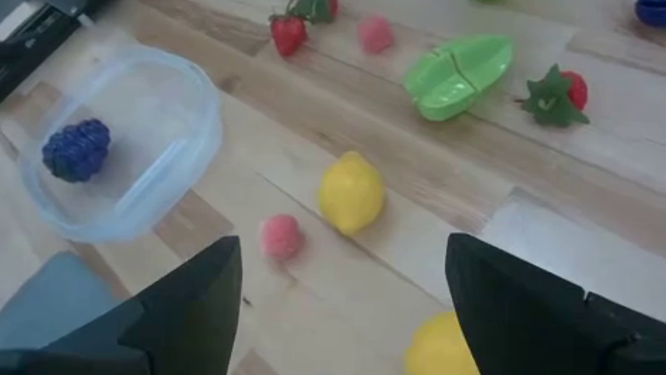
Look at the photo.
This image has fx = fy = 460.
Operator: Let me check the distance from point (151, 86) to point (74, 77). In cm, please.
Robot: 14.7
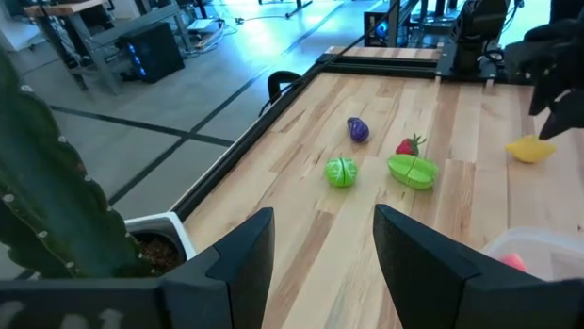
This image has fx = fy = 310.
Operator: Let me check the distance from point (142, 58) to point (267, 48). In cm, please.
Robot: 140.7
